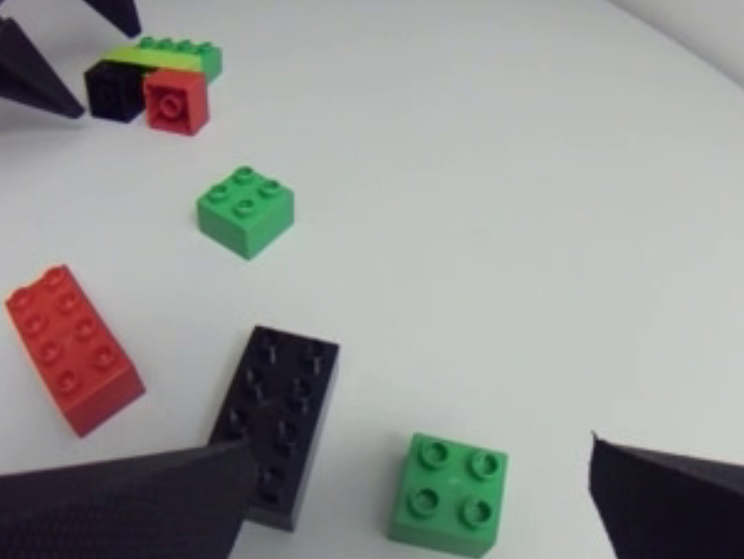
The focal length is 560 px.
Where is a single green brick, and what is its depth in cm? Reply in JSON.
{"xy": [448, 488], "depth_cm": 16.6}
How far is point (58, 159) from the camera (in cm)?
25.7
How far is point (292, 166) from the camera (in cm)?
27.9
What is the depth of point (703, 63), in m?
0.519
